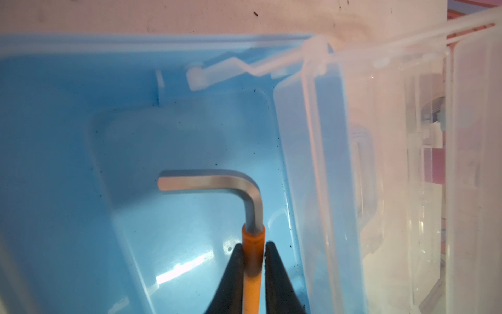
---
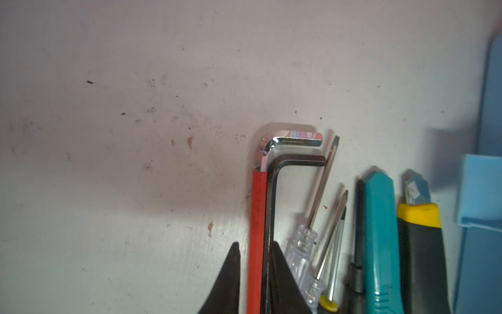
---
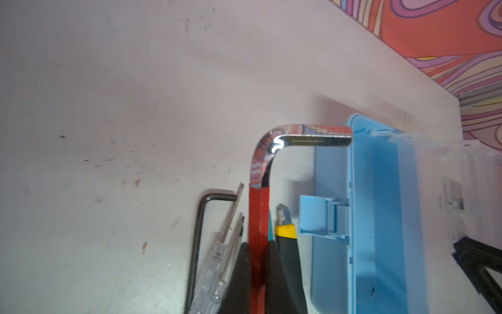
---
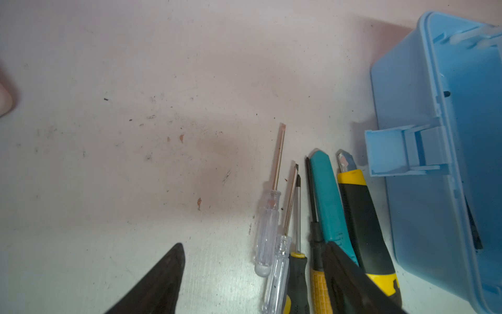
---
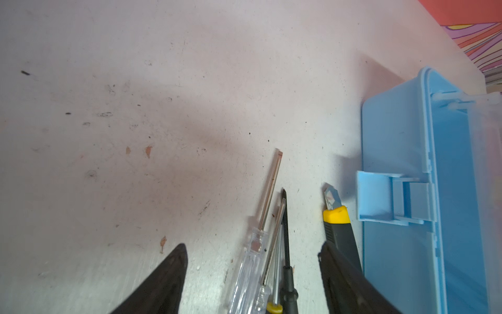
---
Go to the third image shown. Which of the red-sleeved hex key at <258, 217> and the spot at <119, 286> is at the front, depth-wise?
The red-sleeved hex key at <258, 217>
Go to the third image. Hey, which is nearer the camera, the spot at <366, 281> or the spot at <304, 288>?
The spot at <304, 288>
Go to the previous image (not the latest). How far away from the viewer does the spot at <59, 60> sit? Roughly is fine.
Roughly 7 inches
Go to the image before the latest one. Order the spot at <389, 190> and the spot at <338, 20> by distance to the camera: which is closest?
The spot at <389, 190>
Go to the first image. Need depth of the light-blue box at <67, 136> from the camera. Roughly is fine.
Roughly 4 inches
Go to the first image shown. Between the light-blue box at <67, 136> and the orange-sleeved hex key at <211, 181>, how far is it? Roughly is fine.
Roughly 4 inches
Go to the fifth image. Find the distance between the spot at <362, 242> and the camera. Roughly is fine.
Roughly 9 inches
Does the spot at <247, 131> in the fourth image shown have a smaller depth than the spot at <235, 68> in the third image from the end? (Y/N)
Y
